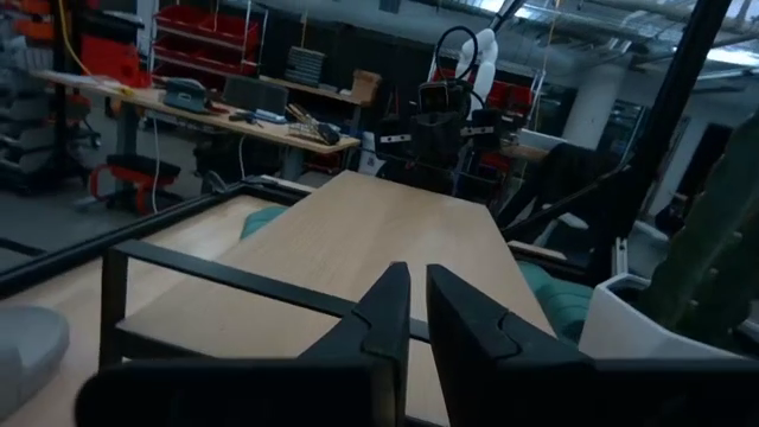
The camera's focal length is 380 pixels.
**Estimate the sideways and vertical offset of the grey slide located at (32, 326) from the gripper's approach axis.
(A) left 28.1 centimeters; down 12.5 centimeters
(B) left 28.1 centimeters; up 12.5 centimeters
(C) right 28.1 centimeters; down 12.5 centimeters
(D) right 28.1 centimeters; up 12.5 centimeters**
A

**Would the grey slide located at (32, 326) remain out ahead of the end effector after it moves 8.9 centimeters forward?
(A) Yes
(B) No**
A

